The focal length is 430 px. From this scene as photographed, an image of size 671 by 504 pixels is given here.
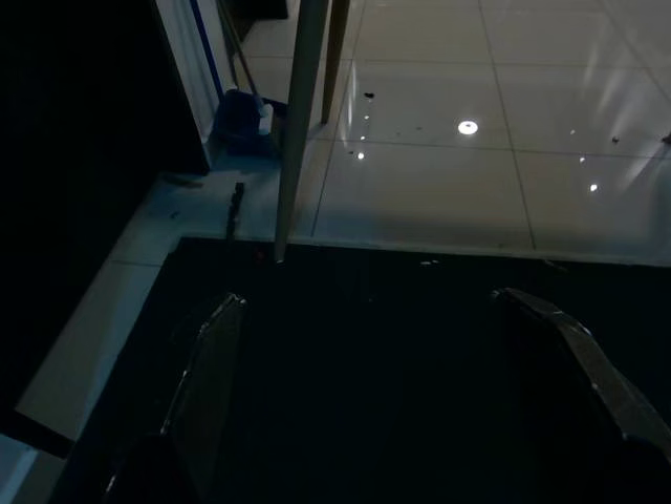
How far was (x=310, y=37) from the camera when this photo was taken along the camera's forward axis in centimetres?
73.6

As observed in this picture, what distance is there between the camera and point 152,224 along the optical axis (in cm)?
119.2

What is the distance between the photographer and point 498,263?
1.07 meters

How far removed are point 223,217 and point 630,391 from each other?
1.20 meters

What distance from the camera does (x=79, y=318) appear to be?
100.6 cm

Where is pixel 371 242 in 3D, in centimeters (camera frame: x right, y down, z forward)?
(8.4, -1.8, 113.1)

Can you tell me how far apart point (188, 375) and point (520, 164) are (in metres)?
1.40

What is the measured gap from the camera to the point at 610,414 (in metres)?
0.07

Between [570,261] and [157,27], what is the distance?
1.14 meters

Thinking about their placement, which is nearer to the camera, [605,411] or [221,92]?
[605,411]

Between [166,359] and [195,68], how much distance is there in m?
1.27

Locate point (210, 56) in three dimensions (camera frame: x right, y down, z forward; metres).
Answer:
(-0.373, -0.555, 1.241)

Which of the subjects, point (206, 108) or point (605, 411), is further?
point (206, 108)

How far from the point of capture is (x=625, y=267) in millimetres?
1049

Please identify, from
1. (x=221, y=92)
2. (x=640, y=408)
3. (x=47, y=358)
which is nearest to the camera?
(x=640, y=408)

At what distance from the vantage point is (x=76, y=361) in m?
0.94

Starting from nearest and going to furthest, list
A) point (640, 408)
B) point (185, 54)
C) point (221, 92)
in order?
point (640, 408) → point (185, 54) → point (221, 92)

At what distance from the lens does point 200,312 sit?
9.5 centimetres

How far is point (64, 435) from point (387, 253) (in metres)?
0.79

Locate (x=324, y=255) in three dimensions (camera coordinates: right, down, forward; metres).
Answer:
(-0.038, 0.017, 1.101)

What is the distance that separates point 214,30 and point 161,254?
2.242 feet

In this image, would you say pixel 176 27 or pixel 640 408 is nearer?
pixel 640 408

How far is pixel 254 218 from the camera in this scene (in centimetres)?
119.7
